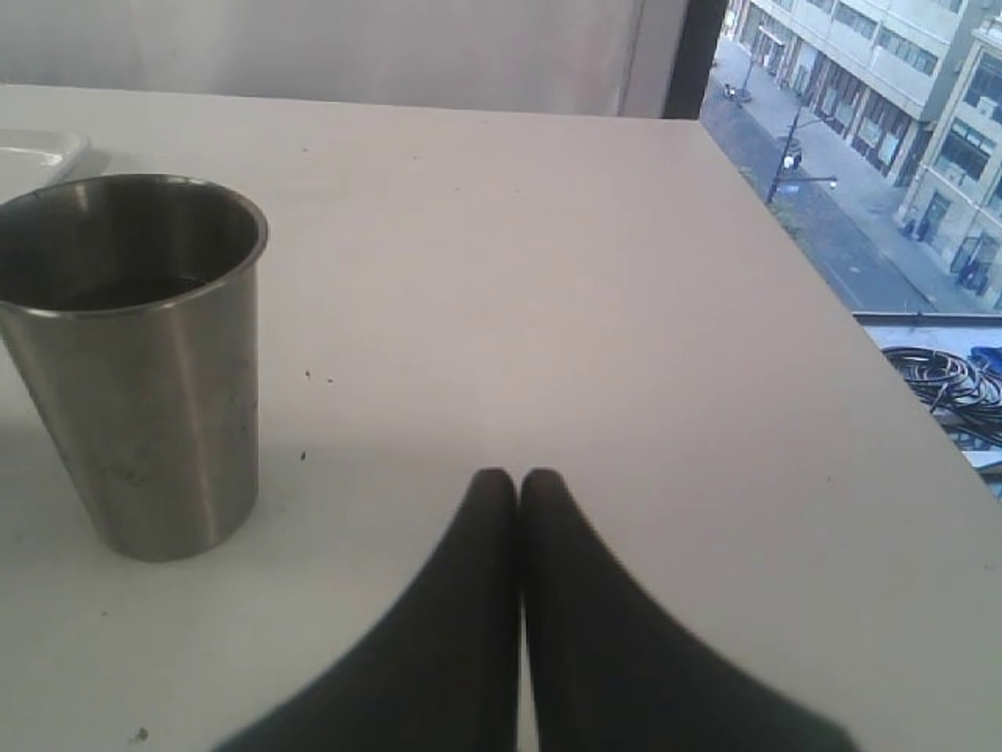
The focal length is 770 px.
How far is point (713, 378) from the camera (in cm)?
42.1
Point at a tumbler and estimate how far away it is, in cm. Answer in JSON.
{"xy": [133, 361], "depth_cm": 23.6}
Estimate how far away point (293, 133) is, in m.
0.655
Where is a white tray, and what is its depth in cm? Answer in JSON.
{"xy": [33, 157], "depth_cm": 57.3}
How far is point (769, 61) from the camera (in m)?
2.314
